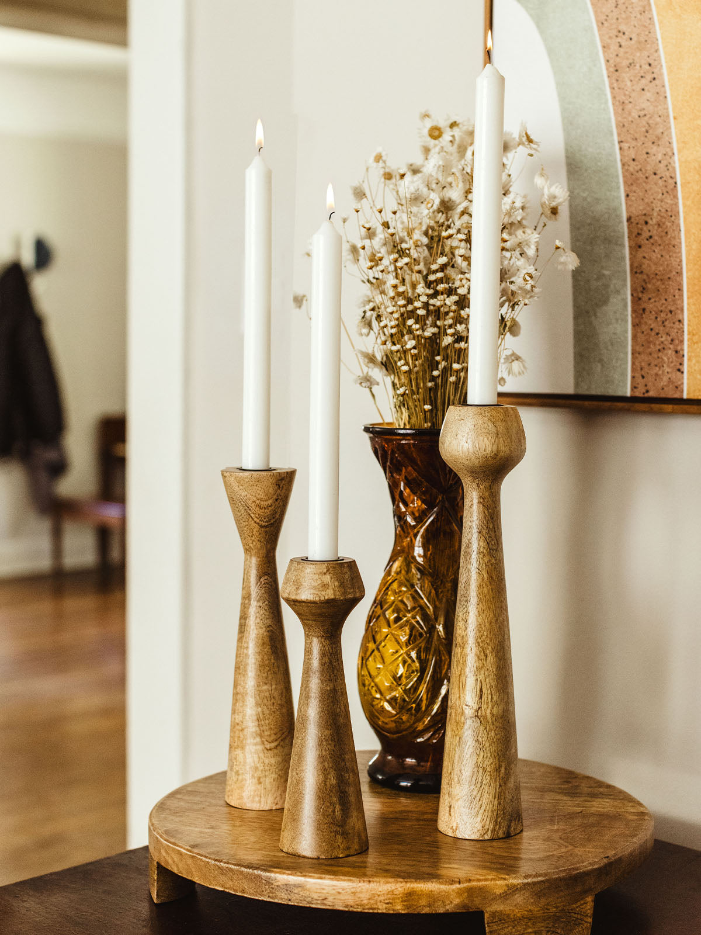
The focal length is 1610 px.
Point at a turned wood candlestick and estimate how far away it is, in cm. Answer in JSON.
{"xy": [479, 634], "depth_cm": 112.8}
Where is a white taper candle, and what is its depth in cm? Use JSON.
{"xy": [325, 390], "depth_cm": 111.2}
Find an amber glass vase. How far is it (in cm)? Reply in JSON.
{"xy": [411, 612], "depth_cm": 124.9}
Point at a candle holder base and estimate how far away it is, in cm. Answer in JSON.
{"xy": [261, 644], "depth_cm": 124.3}
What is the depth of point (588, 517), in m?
1.379
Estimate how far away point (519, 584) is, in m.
1.441
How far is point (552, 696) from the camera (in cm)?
141.9
